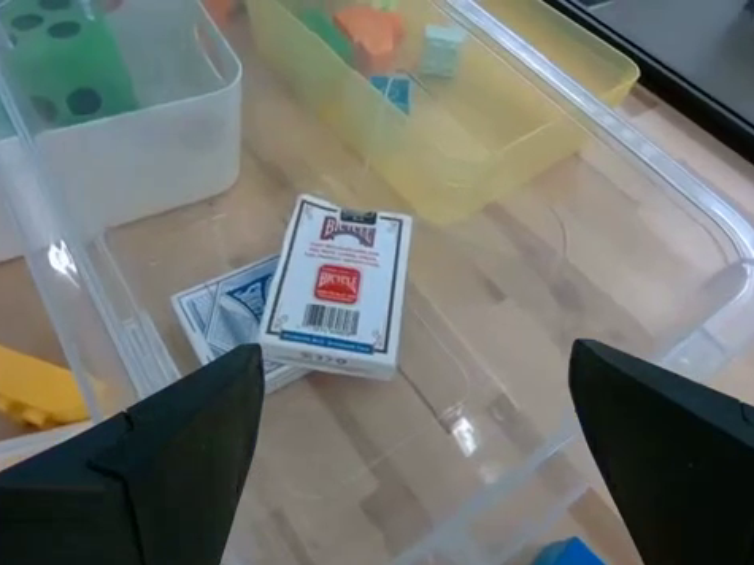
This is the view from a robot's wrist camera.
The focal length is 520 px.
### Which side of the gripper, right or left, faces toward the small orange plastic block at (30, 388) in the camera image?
left

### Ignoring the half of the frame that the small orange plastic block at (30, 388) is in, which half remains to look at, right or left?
right

